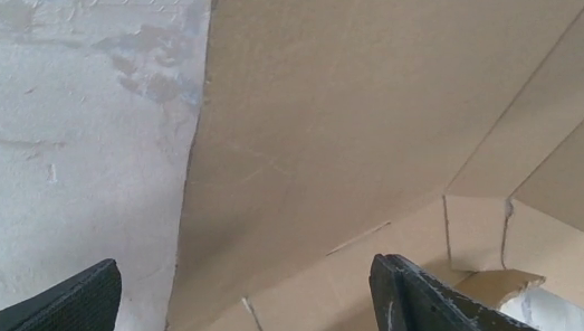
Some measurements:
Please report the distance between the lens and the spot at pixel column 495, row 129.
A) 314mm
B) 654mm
A) 314mm

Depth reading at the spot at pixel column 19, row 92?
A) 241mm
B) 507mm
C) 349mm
A) 241mm

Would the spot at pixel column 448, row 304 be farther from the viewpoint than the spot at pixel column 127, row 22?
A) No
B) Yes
A) No

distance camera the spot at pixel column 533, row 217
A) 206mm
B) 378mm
B) 378mm

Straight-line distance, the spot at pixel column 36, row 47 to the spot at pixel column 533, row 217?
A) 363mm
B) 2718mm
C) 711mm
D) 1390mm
A) 363mm

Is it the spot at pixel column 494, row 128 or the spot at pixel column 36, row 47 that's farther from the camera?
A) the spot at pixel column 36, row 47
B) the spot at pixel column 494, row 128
B) the spot at pixel column 494, row 128

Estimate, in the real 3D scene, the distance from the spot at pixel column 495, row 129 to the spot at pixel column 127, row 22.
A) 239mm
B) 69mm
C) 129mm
A) 239mm

